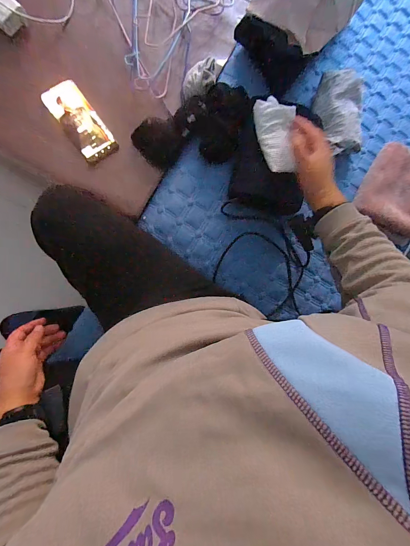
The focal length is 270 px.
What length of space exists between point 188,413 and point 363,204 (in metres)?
0.587

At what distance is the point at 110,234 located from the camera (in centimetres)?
55.8

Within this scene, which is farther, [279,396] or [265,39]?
[265,39]

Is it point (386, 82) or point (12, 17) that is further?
point (386, 82)

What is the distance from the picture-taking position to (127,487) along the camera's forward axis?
7.67 inches

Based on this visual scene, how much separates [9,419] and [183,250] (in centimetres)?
40.0

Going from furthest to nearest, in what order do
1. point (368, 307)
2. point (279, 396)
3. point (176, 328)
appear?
point (176, 328) → point (368, 307) → point (279, 396)

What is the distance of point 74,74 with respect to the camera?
22.80 inches

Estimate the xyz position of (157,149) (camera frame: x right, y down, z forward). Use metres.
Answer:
(-0.101, -0.260, 0.572)

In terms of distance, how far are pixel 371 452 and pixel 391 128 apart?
0.787 m

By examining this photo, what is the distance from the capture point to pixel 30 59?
54.9cm

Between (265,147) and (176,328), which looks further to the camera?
(265,147)

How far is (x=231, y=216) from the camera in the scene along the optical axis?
57.7cm

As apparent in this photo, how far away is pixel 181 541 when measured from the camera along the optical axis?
0.155 m

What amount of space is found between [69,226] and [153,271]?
0.594 feet

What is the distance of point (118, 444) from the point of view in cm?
22.6

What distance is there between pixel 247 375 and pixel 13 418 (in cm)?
41.2

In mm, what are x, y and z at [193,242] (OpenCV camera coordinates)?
(-24, -66, 577)

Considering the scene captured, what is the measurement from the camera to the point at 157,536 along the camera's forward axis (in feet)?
0.534

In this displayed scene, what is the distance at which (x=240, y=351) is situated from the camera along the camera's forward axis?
8.26 inches

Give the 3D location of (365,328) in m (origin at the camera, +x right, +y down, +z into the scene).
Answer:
(0.136, 0.047, 0.230)

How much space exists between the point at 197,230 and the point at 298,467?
47.7 centimetres

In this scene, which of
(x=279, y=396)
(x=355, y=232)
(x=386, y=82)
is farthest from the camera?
(x=386, y=82)
